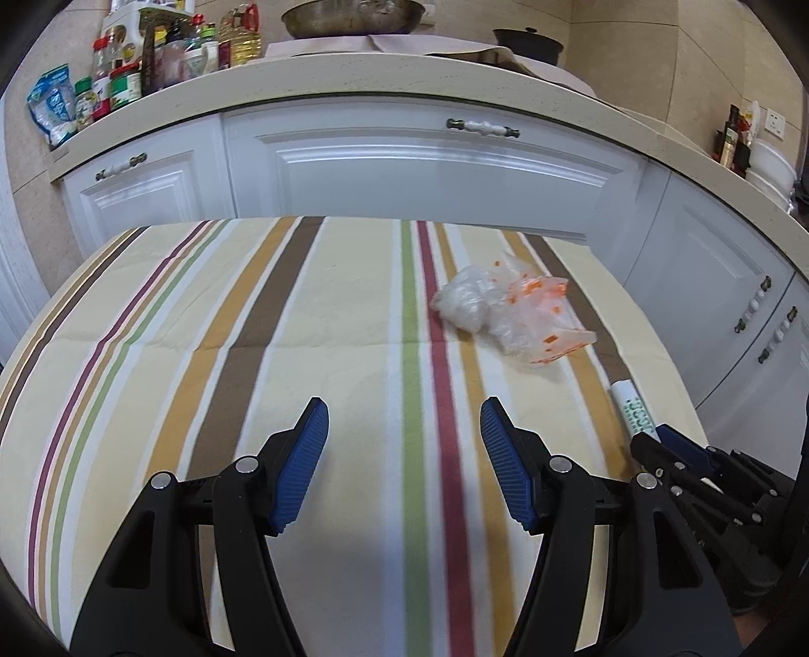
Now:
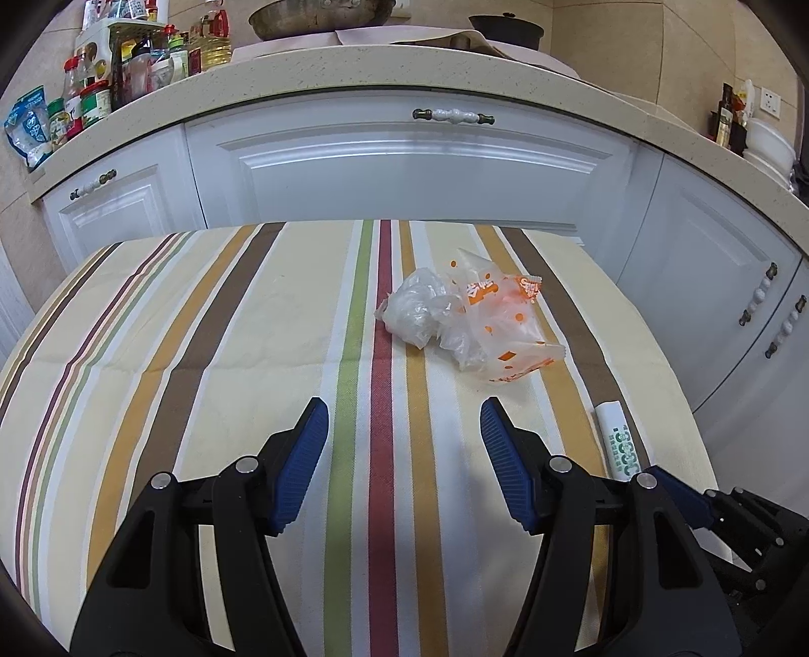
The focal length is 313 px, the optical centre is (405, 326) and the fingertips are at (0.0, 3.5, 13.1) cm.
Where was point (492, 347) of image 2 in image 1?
[537, 332]
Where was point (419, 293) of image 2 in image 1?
[473, 286]
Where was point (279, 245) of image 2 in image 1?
[324, 236]
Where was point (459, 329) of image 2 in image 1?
[505, 318]
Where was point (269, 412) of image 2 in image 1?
[340, 386]
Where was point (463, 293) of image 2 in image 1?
[515, 287]
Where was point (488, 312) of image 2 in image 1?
[533, 303]
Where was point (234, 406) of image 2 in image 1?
[304, 381]
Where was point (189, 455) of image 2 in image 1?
[255, 429]
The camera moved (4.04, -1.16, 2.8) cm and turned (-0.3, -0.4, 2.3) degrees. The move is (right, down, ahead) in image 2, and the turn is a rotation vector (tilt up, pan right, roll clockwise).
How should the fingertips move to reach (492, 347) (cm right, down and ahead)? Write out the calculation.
In image 1: (537, 332)
Lens distortion: too large to triangulate
Depth ≈ 15.7 cm
Right of the camera = (x - centre x) × depth / focal length = (492 - 405) × 15.7 / 313 = 4.4 cm
Down from the camera = (y - centre y) × depth / focal length = (347 - 326) × 15.7 / 313 = 1.1 cm
From the fingertips = (right, down, depth) - fingertips = (4.4, 1.1, 15.7) - (0.0, 3.5, 13.1) = (4.4, -2.4, 2.6) cm
Between the fingers? no
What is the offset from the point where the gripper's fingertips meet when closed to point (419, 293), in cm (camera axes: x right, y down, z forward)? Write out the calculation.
In image 1: (473, 286)
Lens distortion: small
With the camera's turn undone = (473, 286) rotated by (0.3, 0.4, -2.3) degrees = (474, 282)
Disparity in x = 474 - 419 = 55 px
Pixels from centre = 474 - 405 = 69 px
Depth = (focal length × move right - pixels from centre × move ahead) / disparity = (313 × 4.04 - 69 × 2.8) / 55 = (1264.52 - 193.2) / 55 = 1071.32 / 55 = 19.5 cm
Right of the camera = (x - centre x) × depth / focal length = (419 - 405) × 19.5 / 313 = 0.9 cm
Down from the camera = (y - centre y) × depth / focal length = (293 - 326) × 19.5 / 313 = -2.1 cm
From the fingertips = (right, down, depth) - fingertips = (0.9, -2.1, 19.5) - (0.0, 3.5, 13.1) = (0.9, -5.6, 6.4) cm
Between the fingers? no
